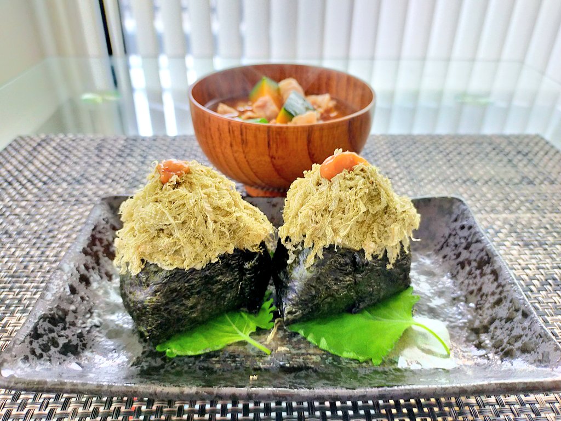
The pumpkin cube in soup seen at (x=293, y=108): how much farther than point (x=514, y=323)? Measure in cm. 8.5cm.
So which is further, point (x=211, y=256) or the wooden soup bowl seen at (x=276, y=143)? The wooden soup bowl seen at (x=276, y=143).
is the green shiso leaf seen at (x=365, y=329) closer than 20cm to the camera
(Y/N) N.
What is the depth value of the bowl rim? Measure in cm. 35.6cm.
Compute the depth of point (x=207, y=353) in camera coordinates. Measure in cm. 30.7cm.
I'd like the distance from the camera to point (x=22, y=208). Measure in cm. 41.0cm.
